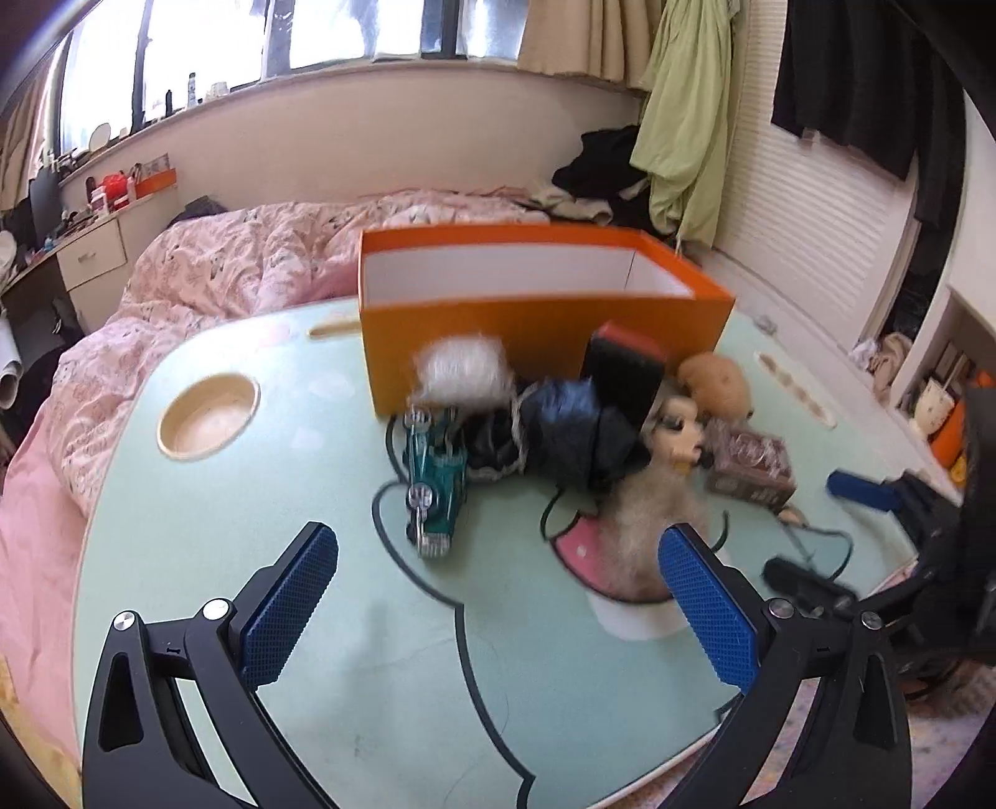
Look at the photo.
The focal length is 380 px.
[request] How wide is the green toy car where the fingers would close on it? Tell me briefly.
[reply] Close to 2.3 centimetres.
[request] Which one is farther, camera-wise: the orange box at pixel (634, 276) or the green toy car? Tell me briefly.
[reply] The orange box, I'd say.
[request] need distance the green toy car at pixel (437, 465) to the orange box at pixel (634, 276)
Tell me briefly.
[reply] 26.0 centimetres or so.
